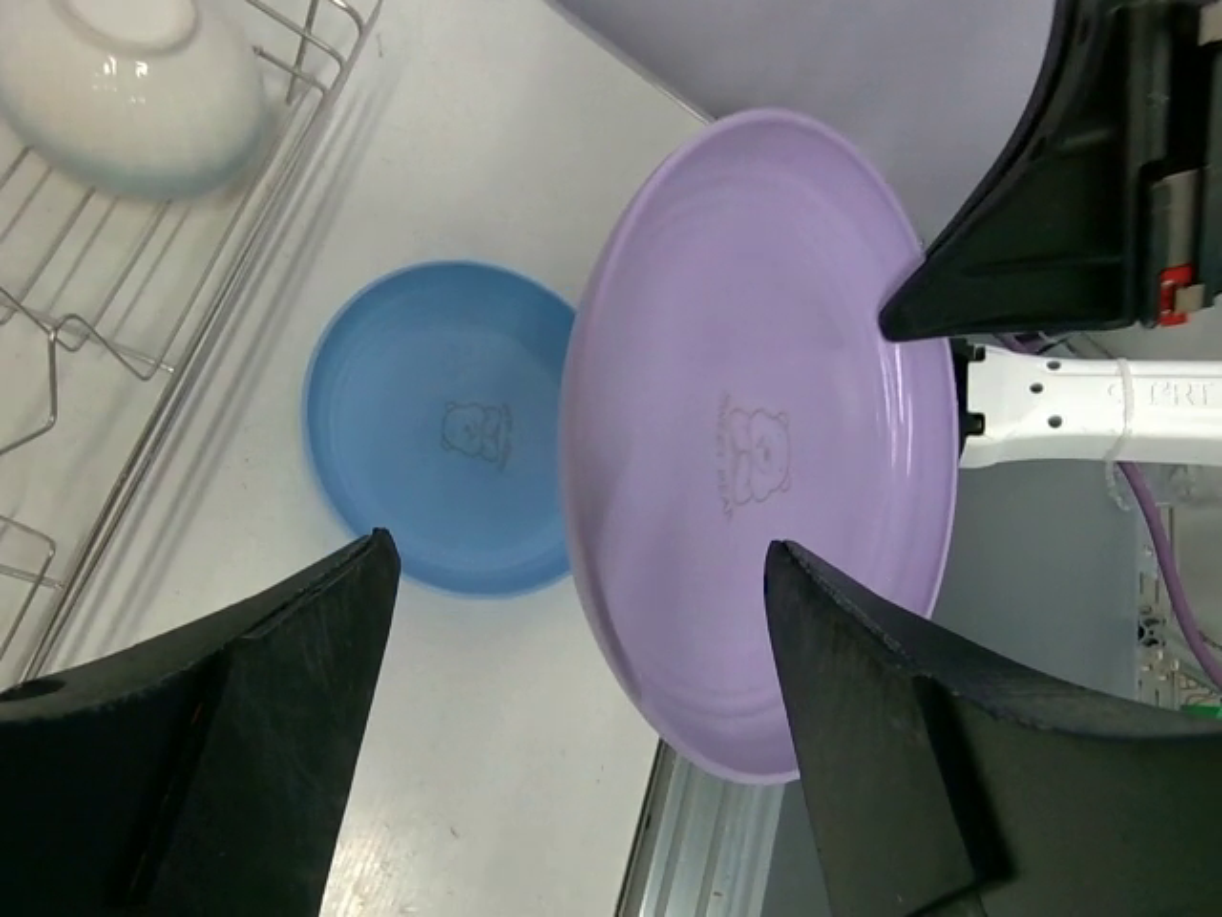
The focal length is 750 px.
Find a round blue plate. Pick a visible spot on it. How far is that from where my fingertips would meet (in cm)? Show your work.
Where the fingertips would meet: at (578, 552), depth ≈ 14.9 cm
Round blue plate: at (434, 371), depth ≈ 44.8 cm
Ahead = object depth − fingertip depth = 44.8 − 14.9 = 29.9 cm
Right of the fingertips ≈ -9.8 cm
Down from the fingertips ≈ -7.3 cm
Straight-line distance = √(ahead² + right² + down²) = √(29.9² + (-9.8)² + (-7.3)²) = 32.3 cm
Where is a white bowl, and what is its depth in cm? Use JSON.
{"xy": [138, 96], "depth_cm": 33.2}
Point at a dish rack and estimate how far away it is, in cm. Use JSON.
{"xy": [121, 291], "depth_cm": 37.3}
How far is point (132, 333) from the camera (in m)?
0.372
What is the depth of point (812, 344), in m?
0.266
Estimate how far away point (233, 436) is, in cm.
38.7
